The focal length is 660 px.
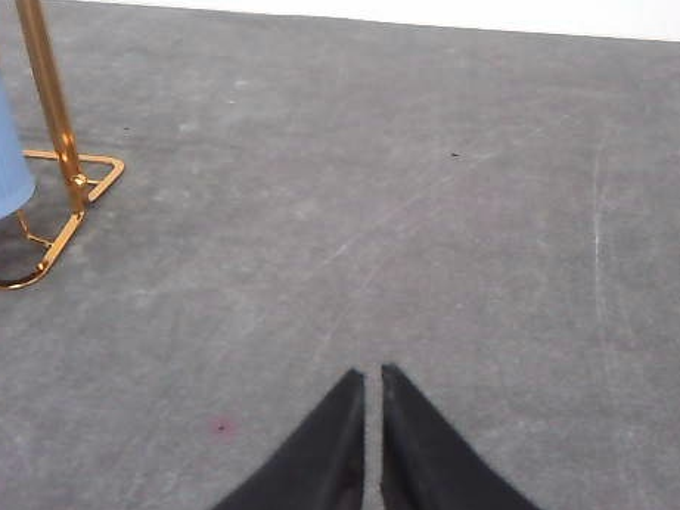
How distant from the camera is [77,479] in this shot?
24.1cm

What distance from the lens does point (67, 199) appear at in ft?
1.278

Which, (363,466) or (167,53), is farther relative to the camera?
(167,53)

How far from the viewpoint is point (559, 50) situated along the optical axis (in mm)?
638

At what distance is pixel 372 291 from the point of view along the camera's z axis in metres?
0.329

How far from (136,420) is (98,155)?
0.732ft

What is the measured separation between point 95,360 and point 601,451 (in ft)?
0.678

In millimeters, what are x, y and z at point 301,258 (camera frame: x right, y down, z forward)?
(-20, 2, 348)

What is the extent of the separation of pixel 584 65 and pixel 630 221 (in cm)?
27.4

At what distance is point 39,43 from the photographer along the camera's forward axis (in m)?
0.316

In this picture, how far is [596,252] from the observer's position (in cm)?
35.9

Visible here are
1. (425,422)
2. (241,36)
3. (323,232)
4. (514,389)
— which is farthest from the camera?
(241,36)

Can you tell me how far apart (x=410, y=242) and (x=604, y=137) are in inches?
8.20

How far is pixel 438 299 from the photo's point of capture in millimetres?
324

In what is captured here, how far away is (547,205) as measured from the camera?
398mm

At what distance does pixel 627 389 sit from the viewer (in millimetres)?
279

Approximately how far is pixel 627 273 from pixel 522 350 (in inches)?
3.55

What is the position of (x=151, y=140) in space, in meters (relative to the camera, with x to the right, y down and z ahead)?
(-0.126, -0.077, 0.453)

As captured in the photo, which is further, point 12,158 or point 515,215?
point 515,215

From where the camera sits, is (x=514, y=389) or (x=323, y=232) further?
(x=323, y=232)

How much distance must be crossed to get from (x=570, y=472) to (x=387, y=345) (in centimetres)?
9.1

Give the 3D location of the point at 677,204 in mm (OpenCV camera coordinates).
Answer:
(208, -31, 403)

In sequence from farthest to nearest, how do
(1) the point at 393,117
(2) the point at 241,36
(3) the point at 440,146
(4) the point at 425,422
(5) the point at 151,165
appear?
(2) the point at 241,36, (1) the point at 393,117, (3) the point at 440,146, (5) the point at 151,165, (4) the point at 425,422
